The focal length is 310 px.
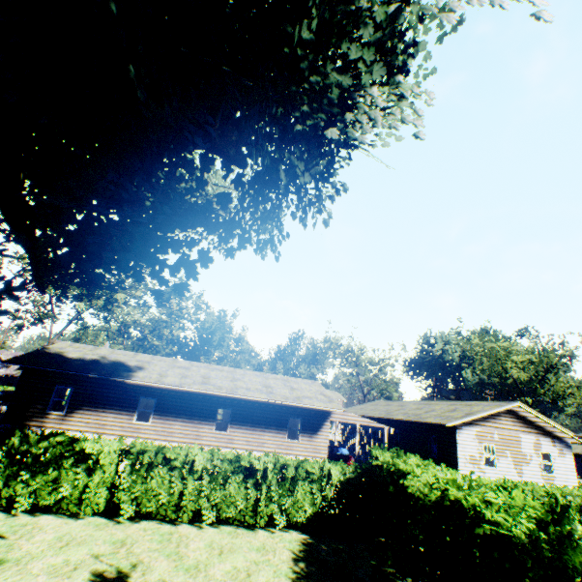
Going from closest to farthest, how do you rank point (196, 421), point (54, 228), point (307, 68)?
point (307, 68) < point (54, 228) < point (196, 421)

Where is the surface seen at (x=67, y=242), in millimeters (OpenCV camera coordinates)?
(-8608, -1862, 11817)

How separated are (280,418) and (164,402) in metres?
7.91

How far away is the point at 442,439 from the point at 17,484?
2444 cm

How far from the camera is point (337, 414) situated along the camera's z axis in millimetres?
22864

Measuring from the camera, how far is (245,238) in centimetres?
1315

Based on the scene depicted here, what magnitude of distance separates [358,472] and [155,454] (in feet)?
24.9

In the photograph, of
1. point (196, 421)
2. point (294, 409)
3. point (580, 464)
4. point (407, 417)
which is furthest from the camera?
point (580, 464)

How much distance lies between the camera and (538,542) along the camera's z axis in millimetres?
3954

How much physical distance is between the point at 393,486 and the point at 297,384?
16670 millimetres

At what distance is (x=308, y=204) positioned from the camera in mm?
10196

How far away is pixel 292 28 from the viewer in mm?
5712

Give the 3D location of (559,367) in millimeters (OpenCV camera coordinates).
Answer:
(54811, 15797, 63671)

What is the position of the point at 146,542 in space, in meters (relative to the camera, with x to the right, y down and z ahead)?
(-4.07, 7.08, 8.63)

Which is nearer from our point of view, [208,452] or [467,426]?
[208,452]

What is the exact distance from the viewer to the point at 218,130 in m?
9.98

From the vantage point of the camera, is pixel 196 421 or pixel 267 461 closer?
pixel 267 461

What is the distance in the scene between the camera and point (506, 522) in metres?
4.94

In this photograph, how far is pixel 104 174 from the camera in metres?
10.9

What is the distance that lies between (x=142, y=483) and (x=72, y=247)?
8.79 meters

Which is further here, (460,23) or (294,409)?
(294,409)

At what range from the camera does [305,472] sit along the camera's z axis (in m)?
11.6

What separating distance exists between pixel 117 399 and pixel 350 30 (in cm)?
2195
